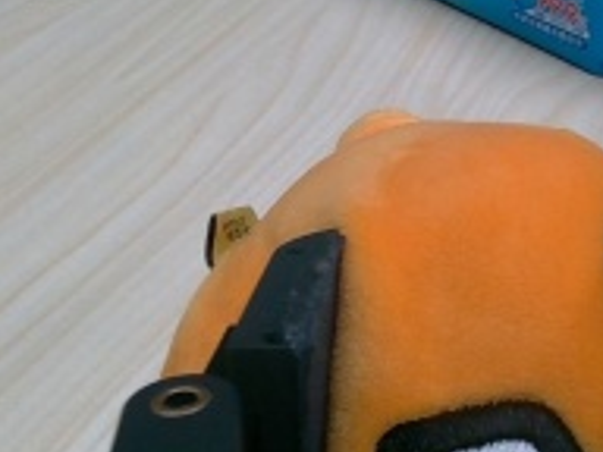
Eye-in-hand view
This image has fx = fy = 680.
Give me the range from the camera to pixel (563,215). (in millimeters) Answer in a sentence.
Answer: Relative to the camera, pixel (563,215) sits at a depth of 93 millimeters.
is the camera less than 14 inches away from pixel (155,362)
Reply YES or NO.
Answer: YES
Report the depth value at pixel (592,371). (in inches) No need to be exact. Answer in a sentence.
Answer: The estimated depth of pixel (592,371) from the camera is 3 inches.
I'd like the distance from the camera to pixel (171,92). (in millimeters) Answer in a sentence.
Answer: Looking through the camera, pixel (171,92) is about 302 millimeters away.
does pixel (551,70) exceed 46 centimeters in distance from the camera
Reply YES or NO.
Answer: NO
